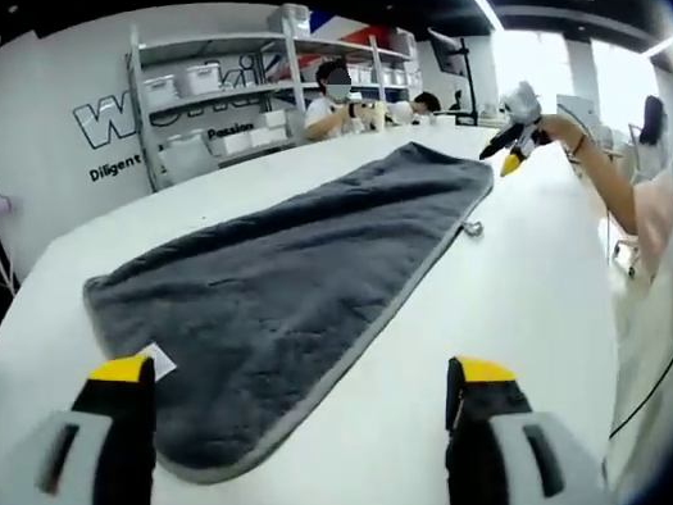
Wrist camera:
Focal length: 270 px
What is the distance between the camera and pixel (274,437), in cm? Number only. 11.9
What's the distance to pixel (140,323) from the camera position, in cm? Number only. 19.6
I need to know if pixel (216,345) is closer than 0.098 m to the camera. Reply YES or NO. NO
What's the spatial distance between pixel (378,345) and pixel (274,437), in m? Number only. 0.092
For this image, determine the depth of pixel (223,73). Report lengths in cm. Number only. 211.1
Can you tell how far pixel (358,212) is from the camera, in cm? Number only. 36.5
